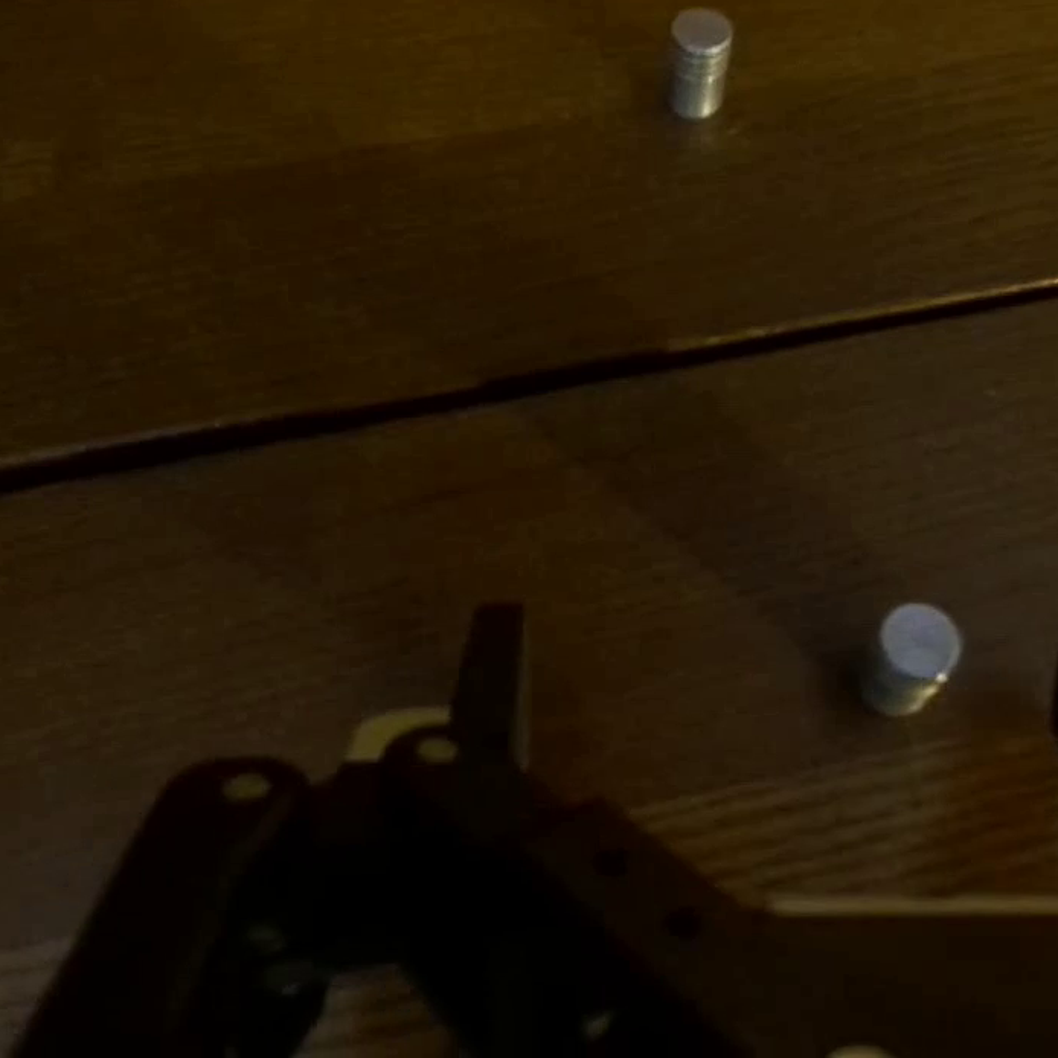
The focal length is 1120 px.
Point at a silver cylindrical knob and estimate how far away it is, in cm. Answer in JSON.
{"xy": [916, 648], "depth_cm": 15.3}
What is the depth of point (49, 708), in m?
0.163
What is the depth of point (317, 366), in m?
0.189
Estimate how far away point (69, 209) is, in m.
0.203
